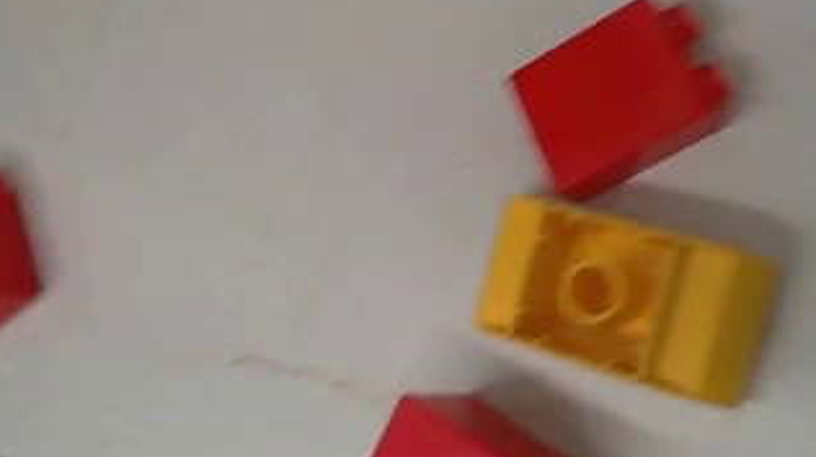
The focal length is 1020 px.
Is the yellow lego at x=657, y=308 too wide to grasp if the fingers open to 1 cm? yes
Which way does the yellow lego at x=657, y=308 need to move, left or right, to be horizontally centred in the photo? left
